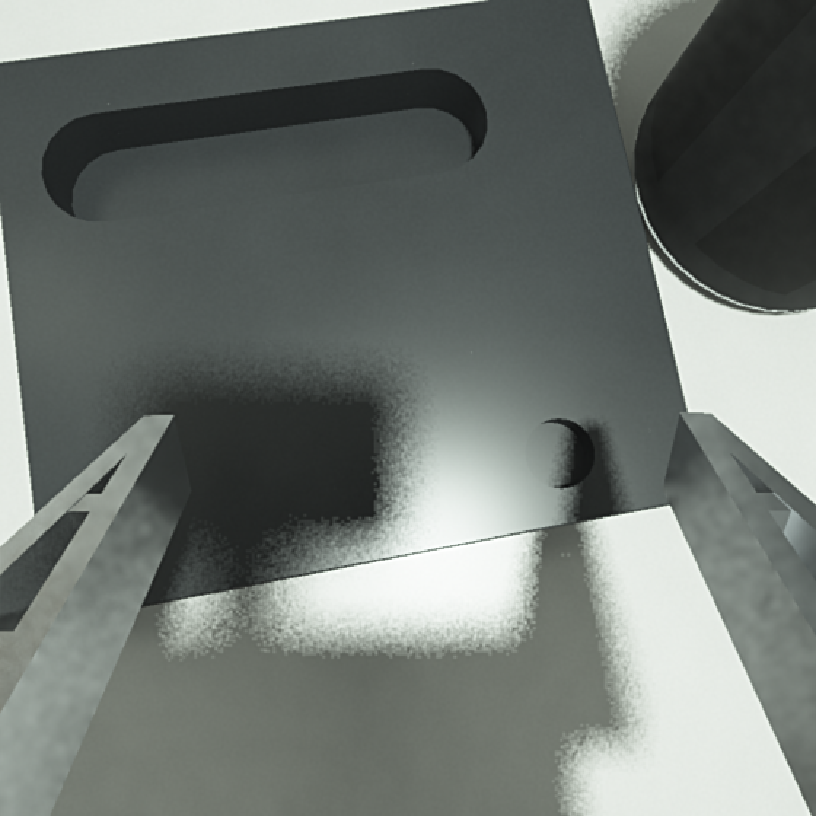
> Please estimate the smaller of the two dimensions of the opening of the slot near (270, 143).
0.02 m.
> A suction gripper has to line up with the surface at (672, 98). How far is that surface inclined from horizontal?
90°.
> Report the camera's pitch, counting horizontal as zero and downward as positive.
81°.
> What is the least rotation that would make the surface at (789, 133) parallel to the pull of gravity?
0°.
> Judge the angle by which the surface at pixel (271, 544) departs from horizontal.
0°.
